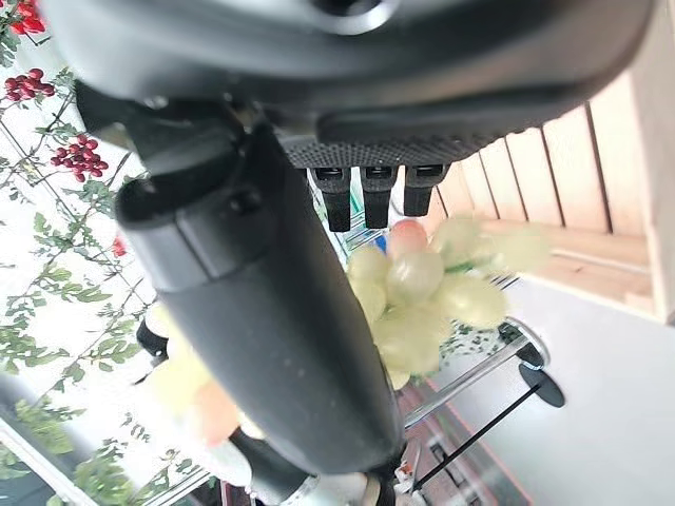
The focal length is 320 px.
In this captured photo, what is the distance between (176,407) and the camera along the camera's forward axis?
0.150m

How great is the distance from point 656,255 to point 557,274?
0.132 m

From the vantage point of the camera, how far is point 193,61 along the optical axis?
0.045 m

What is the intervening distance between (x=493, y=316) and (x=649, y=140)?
24.2 centimetres

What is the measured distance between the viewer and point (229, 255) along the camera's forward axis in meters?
0.056

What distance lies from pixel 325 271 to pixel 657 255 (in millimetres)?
371

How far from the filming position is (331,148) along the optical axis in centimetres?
8.3

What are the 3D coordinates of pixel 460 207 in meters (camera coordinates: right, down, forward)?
(0.259, -0.113, 0.658)

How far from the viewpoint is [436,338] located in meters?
0.148

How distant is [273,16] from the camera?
0.134 feet

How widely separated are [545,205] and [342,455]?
1.802 ft

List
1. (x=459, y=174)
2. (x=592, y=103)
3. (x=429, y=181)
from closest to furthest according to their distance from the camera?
(x=429, y=181)
(x=592, y=103)
(x=459, y=174)

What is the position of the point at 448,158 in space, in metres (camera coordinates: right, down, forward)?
(0.033, -0.030, 0.092)

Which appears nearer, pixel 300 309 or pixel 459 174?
pixel 300 309

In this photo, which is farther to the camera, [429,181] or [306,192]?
[429,181]

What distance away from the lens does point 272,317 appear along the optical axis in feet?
0.213

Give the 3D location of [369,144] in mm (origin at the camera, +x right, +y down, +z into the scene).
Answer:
(9, -29, 79)

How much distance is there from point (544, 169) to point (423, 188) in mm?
438

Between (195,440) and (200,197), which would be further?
(195,440)

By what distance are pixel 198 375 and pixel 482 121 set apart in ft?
0.495

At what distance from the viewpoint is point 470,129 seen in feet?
0.214

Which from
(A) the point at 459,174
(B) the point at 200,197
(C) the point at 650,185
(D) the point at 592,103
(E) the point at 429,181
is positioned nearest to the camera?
(B) the point at 200,197

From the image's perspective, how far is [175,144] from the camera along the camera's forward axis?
5.4cm
